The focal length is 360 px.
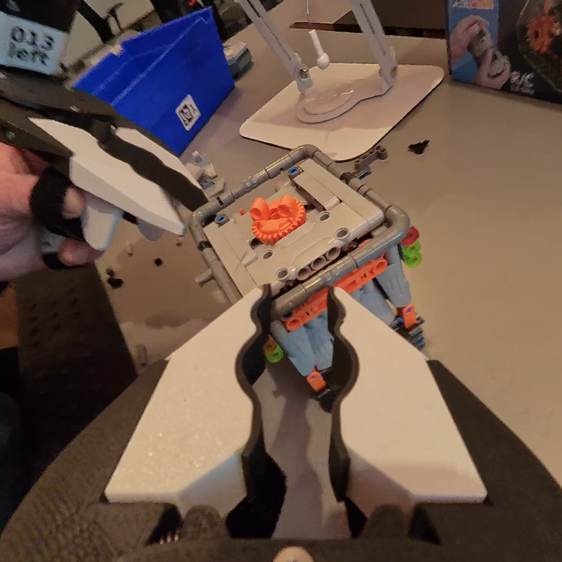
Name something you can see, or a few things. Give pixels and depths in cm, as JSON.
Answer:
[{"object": "blue bin", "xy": [167, 81], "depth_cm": 51.9}]

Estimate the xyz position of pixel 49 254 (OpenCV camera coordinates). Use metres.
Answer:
(-0.173, -0.017, 0.282)

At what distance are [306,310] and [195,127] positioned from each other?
502 millimetres

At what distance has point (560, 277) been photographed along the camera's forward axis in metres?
0.214

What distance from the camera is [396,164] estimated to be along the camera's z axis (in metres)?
0.347

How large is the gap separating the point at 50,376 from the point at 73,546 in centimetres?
31.5

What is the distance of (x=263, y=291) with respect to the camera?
0.126 m

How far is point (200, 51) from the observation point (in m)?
0.564

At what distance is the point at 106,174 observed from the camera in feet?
0.665

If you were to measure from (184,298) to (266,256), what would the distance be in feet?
0.646

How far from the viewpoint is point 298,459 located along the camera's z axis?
8.07 inches

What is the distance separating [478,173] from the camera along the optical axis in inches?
11.74

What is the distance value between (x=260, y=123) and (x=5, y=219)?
1.152 feet

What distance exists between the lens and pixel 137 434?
71mm

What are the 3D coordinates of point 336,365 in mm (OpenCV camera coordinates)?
(17, 26, 106)
